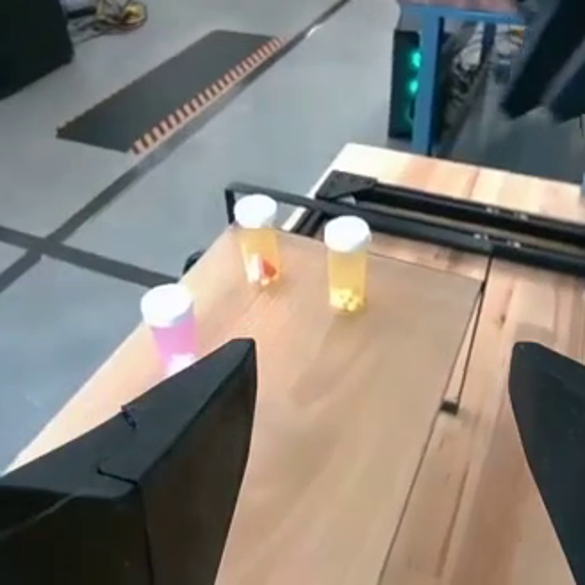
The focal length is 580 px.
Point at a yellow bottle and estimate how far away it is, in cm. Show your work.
Location: (345, 230)
Edges: (347, 216), (347, 311)
Size in pixels = 311 − 216 = 95 px
Real size ≈ 6.1 cm
Distance = focal length × real size ÷ size in pixels = 580 × 6.1 ÷ 95 = 37.2 cm
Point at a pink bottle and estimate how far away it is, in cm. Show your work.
Location: (166, 302)
Edges: (154, 335), (193, 318)
Size in pixels = √((193 − 154)² + (335 − 318)²) = 43 px
Real size ≈ 2.2 cm
Distance = focal length × real size ÷ size in pixels = 580 × 2.2 ÷ 43 = 29.7 cm
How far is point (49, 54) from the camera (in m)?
3.176
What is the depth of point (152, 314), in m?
0.299
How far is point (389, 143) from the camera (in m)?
2.510
